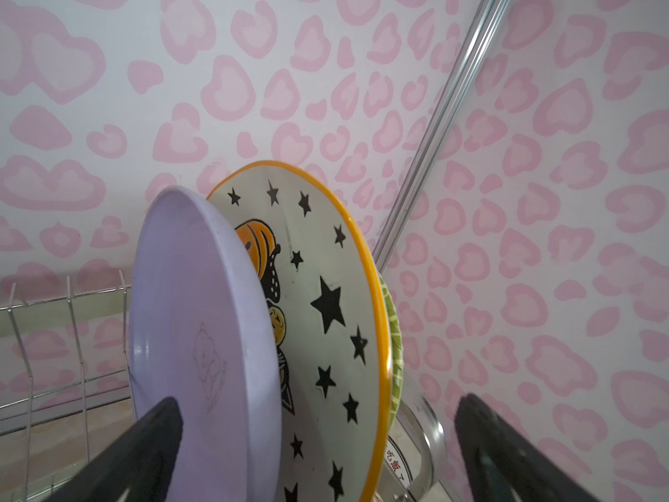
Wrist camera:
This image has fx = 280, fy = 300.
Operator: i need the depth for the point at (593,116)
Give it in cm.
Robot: I'd say 42.6 centimeters.
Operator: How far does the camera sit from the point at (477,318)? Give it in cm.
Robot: About 56.7 centimeters from the camera.
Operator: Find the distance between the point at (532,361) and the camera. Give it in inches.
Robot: Looks like 19.7 inches.
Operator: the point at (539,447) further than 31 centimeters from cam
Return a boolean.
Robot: True
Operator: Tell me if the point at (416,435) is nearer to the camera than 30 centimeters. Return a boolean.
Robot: True
